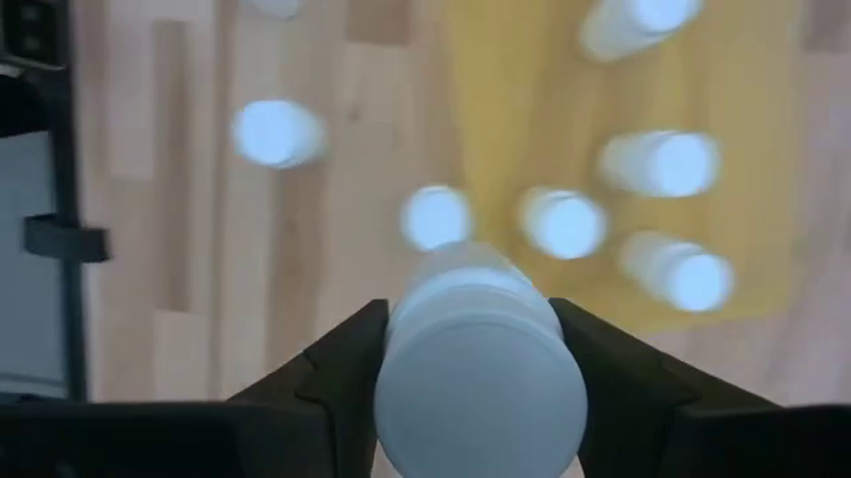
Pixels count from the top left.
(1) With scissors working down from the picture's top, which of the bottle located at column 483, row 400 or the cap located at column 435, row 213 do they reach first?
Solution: the cap
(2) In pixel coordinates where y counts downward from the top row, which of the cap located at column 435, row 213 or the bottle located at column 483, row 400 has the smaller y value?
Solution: the cap
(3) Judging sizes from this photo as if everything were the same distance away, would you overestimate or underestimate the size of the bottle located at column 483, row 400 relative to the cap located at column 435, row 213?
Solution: overestimate
